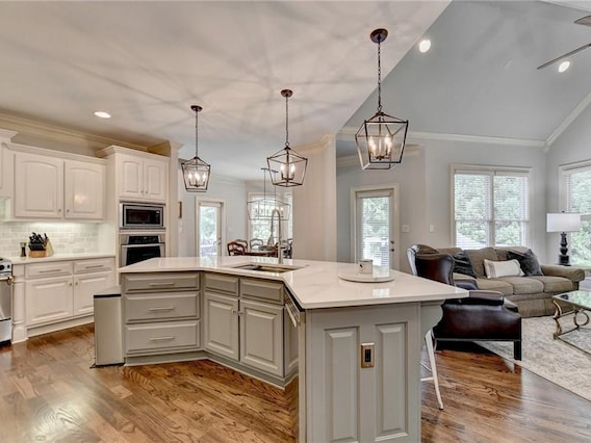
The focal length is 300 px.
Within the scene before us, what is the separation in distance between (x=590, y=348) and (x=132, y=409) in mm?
4112

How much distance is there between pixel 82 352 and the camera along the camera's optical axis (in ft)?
9.62

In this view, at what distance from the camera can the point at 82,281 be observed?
3.72m

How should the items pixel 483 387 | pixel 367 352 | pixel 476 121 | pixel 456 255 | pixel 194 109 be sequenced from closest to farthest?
1. pixel 367 352
2. pixel 483 387
3. pixel 194 109
4. pixel 456 255
5. pixel 476 121

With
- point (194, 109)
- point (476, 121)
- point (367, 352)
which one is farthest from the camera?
point (476, 121)

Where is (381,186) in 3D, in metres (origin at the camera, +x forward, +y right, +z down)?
(5.63, 1.64, -0.66)

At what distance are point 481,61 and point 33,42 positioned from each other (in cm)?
508

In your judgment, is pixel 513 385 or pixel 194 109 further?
pixel 194 109

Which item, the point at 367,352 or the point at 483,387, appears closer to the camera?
the point at 367,352

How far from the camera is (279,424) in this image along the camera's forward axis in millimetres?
1829

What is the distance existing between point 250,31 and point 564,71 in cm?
523

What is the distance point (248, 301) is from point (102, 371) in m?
1.42

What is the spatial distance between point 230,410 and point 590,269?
5.56m

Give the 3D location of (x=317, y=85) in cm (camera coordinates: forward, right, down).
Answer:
(273, 21, -125)

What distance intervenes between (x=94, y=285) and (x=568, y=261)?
7.35 metres

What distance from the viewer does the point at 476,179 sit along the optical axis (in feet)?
18.2

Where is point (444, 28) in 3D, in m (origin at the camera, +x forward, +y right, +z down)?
(3.69, 1.86, -2.41)

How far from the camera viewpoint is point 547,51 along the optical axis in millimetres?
4175

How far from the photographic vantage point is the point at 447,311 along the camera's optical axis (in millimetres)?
2836

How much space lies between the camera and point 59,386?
7.47ft

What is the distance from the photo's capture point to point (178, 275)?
8.79ft

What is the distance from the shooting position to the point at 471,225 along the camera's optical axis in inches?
215

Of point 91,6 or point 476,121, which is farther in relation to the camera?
point 476,121
